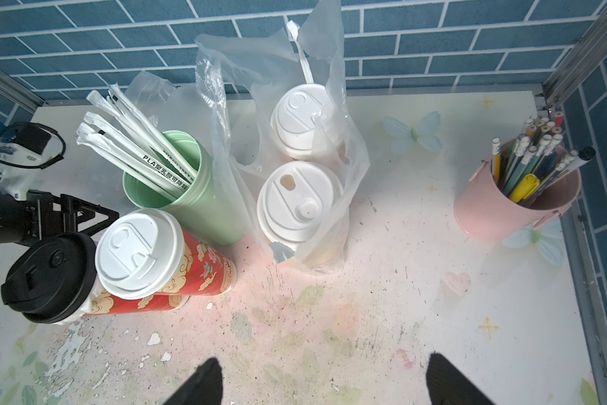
Q1. Would the fingers be to the left of the mint-green cup located at column 202, row 211 in this picture?
A1. No.

Q2. Look at the mint-green cup located at column 202, row 211: is the pink cup located at column 490, row 217 to its left or its right in the photo?
A2. Right.

